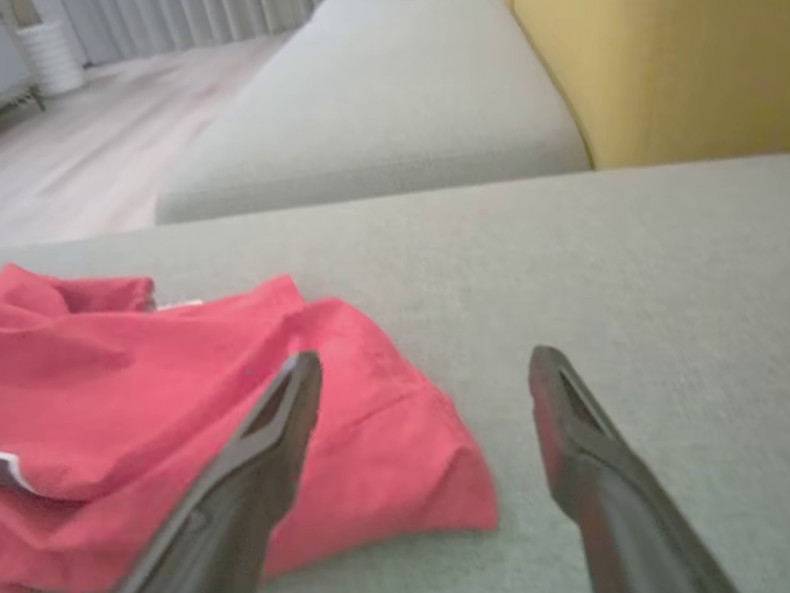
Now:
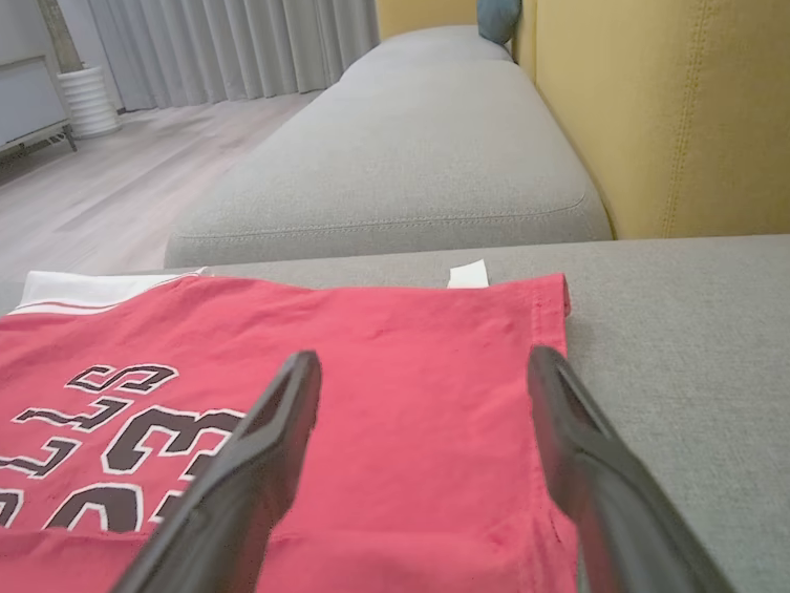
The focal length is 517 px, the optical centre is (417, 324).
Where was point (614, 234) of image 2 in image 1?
[591, 163]
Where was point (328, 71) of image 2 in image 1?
[299, 9]
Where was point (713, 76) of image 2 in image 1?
[681, 1]
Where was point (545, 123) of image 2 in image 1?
[522, 55]
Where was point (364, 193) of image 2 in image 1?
[346, 139]
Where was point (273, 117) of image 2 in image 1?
[246, 60]
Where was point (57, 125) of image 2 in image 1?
[22, 86]
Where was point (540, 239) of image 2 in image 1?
[520, 175]
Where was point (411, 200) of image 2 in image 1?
[393, 143]
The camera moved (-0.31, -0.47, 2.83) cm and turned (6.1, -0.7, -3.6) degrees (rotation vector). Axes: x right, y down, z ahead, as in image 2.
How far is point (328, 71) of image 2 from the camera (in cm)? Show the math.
In image 1: (299, 9)
Lens distortion: small
With the camera's turn undone = (299, 9) rotated by (-6.1, 0.7, 3.6) degrees = (329, 75)
Disparity in y = 75 - 71 = 4 px, too small to triangulate
Depth ≈ 353.9 cm
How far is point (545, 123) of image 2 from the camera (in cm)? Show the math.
In image 1: (522, 55)
Lens distortion: small
With the camera's turn undone = (522, 55) rotated by (-6.1, 0.7, 3.6) degrees = (538, 128)
Disparity in x = 538 - 545 = -7 px, too small to triangulate
Depth ≈ 83.8 cm
